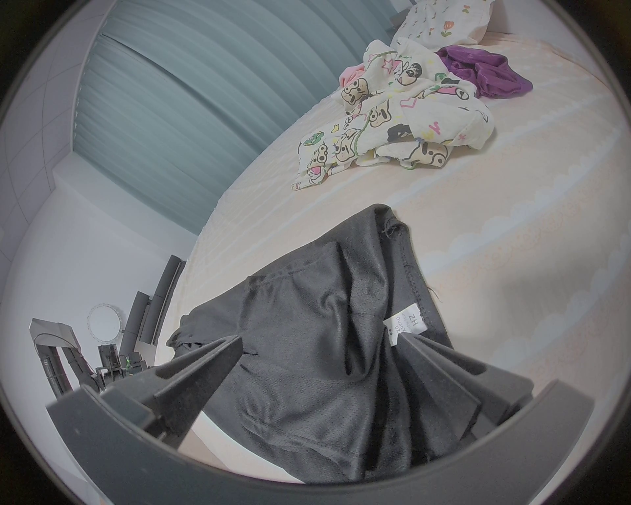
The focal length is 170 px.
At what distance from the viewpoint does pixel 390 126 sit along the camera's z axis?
14.7 cm

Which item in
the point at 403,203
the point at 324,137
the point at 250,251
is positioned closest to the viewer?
the point at 403,203

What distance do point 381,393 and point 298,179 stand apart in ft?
1.061

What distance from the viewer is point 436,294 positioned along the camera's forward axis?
0.321ft

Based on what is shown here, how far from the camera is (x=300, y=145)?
1.042 ft

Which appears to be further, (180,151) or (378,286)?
(180,151)

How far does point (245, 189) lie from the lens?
0.706 meters

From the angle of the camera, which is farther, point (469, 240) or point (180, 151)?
point (180, 151)

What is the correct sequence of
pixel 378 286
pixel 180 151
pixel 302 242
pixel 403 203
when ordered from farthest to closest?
pixel 180 151 → pixel 302 242 → pixel 403 203 → pixel 378 286

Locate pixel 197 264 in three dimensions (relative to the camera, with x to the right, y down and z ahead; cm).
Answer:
(-53.2, 5.1, 67.7)

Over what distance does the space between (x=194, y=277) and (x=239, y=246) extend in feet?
1.348

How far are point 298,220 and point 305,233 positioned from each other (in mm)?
40

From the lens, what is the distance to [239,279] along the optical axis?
0.300 m

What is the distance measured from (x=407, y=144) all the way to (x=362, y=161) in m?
0.069

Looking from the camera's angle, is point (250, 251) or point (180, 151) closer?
point (250, 251)

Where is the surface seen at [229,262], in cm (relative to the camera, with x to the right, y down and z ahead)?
(-20.4, 2.4, 38.0)

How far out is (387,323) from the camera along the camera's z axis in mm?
109

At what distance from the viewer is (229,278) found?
0.335 meters

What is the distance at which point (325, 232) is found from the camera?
0.199 m

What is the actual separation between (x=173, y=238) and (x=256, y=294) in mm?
2637

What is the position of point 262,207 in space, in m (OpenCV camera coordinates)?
(-0.129, -0.112, 0.403)

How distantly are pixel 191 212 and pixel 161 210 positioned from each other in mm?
490

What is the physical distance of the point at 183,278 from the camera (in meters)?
0.777
